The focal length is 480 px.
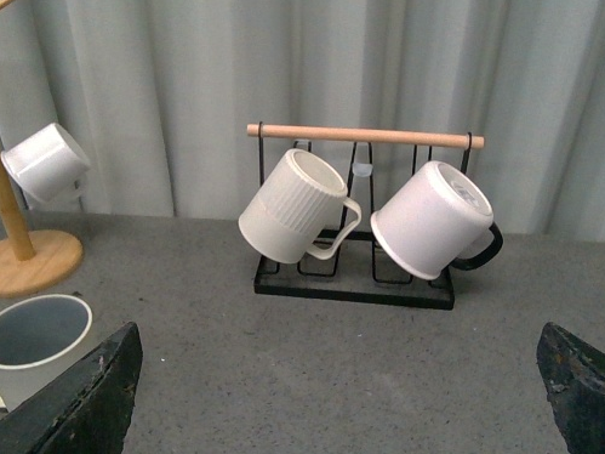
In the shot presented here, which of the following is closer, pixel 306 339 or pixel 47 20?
pixel 306 339

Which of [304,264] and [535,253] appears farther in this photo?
[535,253]

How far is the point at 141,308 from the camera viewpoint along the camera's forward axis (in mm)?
531

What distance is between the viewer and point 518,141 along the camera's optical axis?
2.094ft

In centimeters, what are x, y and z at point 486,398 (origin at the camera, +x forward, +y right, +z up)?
(43.4, 16.5, -15.4)

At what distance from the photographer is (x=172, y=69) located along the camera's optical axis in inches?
24.02

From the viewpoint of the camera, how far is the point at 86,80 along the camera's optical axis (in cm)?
58.7

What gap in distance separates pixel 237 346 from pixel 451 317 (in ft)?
0.77

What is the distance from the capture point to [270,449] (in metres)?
0.39

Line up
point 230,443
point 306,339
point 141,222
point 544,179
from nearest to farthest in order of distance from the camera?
point 230,443 < point 306,339 < point 544,179 < point 141,222

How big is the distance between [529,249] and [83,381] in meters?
0.67

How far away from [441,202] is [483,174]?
27.2 centimetres

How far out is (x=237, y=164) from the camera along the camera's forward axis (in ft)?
2.15

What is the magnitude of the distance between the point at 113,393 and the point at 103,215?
2.238 feet

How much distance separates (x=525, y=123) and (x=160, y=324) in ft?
1.67

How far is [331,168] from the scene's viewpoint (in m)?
0.51

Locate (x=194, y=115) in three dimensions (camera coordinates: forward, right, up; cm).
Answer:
(63.6, -14.3, 14.7)

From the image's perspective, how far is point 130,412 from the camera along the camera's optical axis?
0.09 metres

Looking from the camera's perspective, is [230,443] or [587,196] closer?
[230,443]

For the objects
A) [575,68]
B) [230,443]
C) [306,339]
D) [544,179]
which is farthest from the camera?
[544,179]

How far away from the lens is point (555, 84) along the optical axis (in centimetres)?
58.1

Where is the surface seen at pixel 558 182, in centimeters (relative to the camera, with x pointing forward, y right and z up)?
(66.7, 35.1, 6.1)

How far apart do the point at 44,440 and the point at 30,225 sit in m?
0.71
